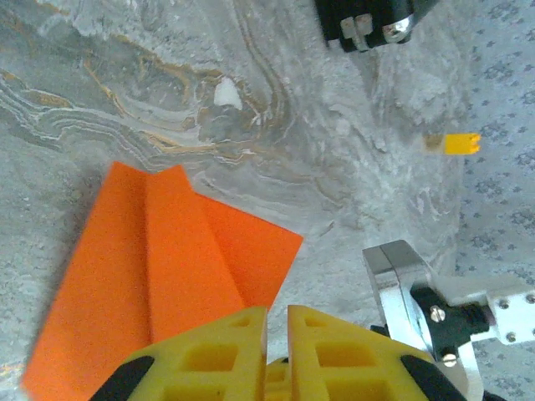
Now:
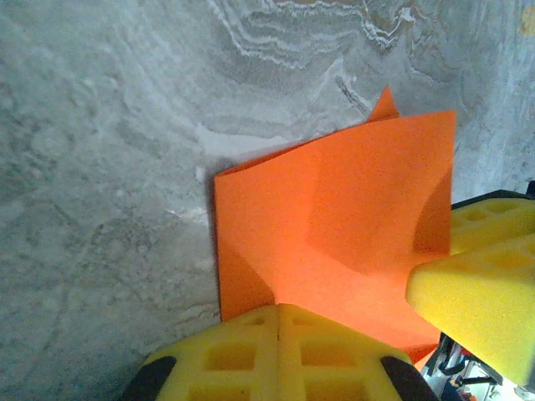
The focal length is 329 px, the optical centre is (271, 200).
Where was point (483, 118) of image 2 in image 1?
[358, 207]
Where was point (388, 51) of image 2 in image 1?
[237, 167]
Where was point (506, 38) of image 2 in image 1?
[361, 158]
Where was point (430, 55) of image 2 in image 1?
[275, 169]
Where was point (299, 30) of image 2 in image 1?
[176, 161]
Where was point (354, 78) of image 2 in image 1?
[213, 179]
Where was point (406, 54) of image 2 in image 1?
[253, 169]
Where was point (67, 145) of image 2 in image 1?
[81, 196]
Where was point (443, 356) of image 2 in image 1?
out of view
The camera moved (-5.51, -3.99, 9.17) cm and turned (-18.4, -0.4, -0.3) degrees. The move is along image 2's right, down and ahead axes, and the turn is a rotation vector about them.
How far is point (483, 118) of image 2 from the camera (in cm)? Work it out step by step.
Same point in image 1: (358, 207)
Lens distortion: small
Without the rotation = (358, 207) rotated by (18.4, 0.4, 0.3) degrees = (365, 99)
Shift in x = 365 − 483 = -118 px
Pixels from centre = 365 − 271 = 94 px
Depth = (focal length × move right − pixels from centre × move ahead) ÷ shift = (329 × (-5.51) − 94 × 9.17) ÷ (-118) = (-1812.79 − 861.98) ÷ (-118) = -2674.77 ÷ (-118) = 22.7 cm
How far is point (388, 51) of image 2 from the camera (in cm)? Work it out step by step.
Same point in image 1: (237, 167)
Lens distortion: small
Without the rotation = (237, 167) rotated by (18.4, 0.4, 0.3) degrees = (237, 53)
Shift in x = 237 − 388 = -151 px
Pixels from centre = 237 − 271 = -34 px
Depth = (focal length × move right − pixels from centre × move ahead) ÷ shift = (329 × (-5.51) − (-34) × 9.17) ÷ (-151) = (-1812.79 − (-311.78)) ÷ (-151) = -1501.01 ÷ (-151) = 9.9 cm
